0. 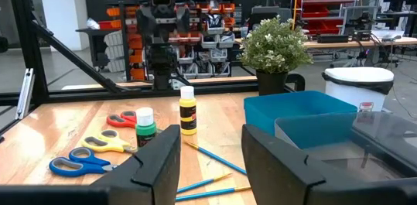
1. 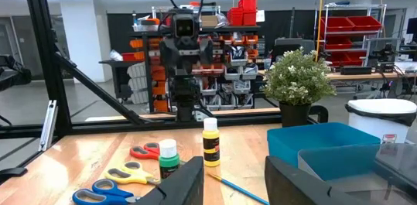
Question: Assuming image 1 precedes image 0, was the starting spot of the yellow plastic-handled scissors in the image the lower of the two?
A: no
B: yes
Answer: B: yes

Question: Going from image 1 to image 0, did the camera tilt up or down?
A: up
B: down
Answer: B: down

